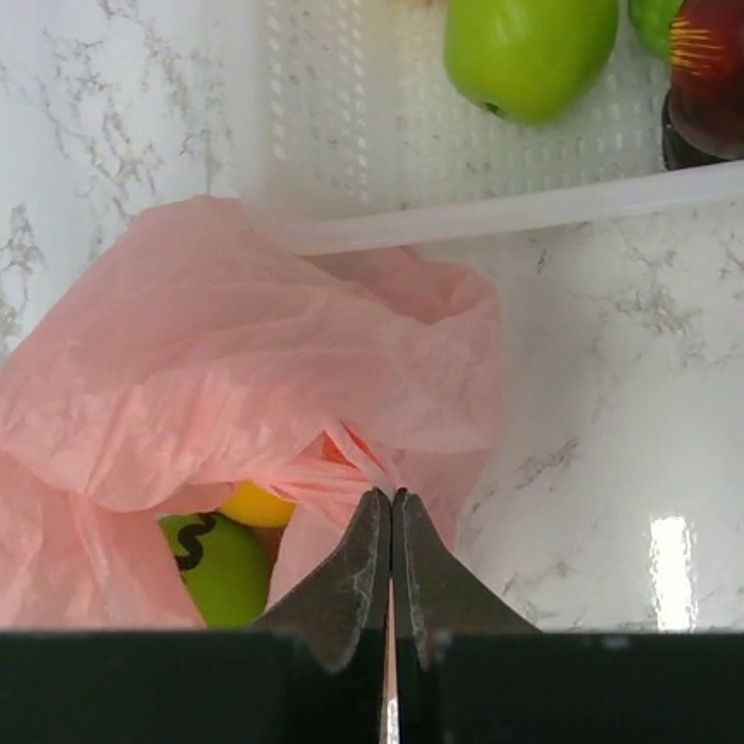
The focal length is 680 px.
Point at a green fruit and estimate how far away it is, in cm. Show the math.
Location: (520, 59)
Endpoints: (445, 62), (605, 62)
Size in the image = 605 - 445 = 160 px
Actual size: about 7.3 cm
Distance = focal length * actual size / size in the image = 680 * 7.3 / 160 = 31.0 cm
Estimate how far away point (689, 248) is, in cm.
33.7
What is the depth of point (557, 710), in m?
0.032
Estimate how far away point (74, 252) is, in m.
0.451
